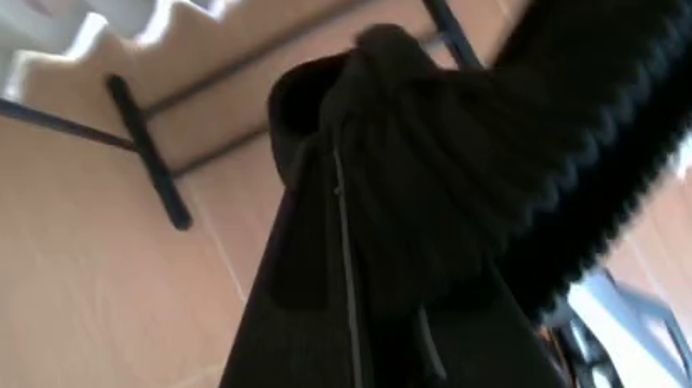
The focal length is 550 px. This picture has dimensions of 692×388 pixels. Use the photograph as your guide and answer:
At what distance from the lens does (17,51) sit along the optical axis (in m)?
1.169

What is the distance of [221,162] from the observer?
126.3cm

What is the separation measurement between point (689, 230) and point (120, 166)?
129.1 cm

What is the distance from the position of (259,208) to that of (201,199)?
0.136 meters

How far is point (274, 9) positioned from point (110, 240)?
66.6 centimetres

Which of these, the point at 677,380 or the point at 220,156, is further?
the point at 220,156

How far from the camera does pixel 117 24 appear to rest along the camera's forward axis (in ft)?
3.870

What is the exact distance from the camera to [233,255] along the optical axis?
125.3 centimetres

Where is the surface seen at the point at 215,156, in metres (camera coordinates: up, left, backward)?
(0.089, 0.306, -1.260)

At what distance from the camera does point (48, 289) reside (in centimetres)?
125.4

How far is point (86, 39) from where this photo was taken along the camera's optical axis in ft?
4.104

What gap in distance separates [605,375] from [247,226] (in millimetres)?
774

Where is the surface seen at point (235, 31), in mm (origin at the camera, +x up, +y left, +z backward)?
(388, 264, -1274)

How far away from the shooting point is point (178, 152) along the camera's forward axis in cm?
126.2

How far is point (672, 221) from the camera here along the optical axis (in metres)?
1.238

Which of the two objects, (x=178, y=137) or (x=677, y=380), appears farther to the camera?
(x=178, y=137)

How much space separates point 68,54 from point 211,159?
425 mm

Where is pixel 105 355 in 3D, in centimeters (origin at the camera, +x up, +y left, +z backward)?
(-36.9, 55.3, -124.5)

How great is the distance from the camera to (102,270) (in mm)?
1255

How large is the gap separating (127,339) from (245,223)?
38.0 centimetres
